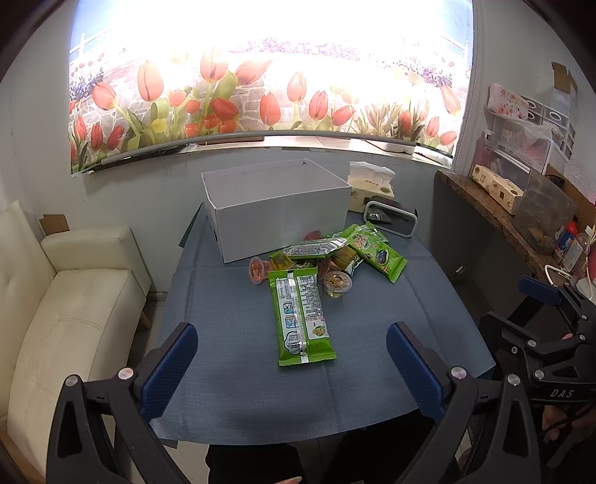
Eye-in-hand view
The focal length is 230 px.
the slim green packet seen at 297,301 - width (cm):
6.8
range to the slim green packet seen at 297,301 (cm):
33.3
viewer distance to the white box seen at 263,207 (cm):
39.4
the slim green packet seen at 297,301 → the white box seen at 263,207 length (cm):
17.5
